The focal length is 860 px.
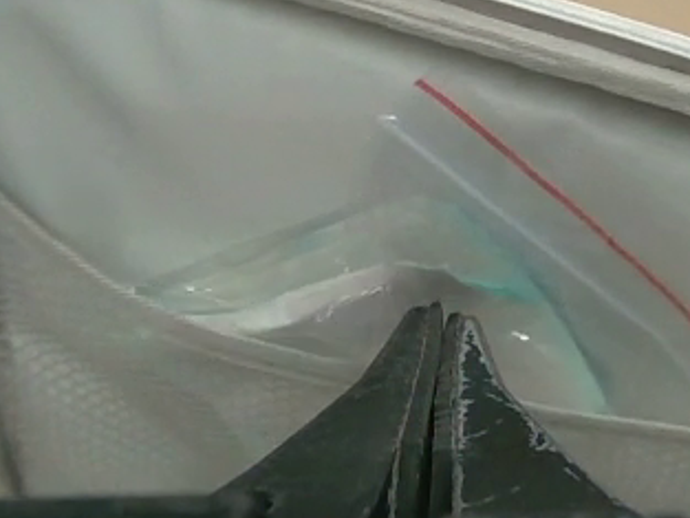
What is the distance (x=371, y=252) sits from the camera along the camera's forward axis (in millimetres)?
160

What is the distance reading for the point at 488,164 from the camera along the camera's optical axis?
0.141 m

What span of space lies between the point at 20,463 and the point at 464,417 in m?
0.173

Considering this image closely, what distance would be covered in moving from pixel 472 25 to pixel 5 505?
10.3 centimetres

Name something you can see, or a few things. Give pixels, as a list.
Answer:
- mesh pocket (102, 336)
- clear zip bag (510, 214)

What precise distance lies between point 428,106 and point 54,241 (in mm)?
86

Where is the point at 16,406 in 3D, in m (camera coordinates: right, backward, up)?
(-0.077, -0.224, -0.035)

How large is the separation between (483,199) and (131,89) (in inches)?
2.50

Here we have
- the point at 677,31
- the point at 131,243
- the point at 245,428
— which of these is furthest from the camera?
the point at 677,31

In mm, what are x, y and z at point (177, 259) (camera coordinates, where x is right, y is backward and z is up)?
(-32, -176, 0)

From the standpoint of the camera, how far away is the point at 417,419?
0.098m

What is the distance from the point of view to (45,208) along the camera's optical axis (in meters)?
0.178

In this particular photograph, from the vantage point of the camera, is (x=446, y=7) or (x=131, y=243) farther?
(x=131, y=243)

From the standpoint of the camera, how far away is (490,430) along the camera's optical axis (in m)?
0.093

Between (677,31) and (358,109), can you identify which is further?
(677,31)

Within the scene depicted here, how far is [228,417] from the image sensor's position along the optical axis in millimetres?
197

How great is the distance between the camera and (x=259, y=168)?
0.156 m

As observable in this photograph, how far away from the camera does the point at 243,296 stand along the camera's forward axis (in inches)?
6.91
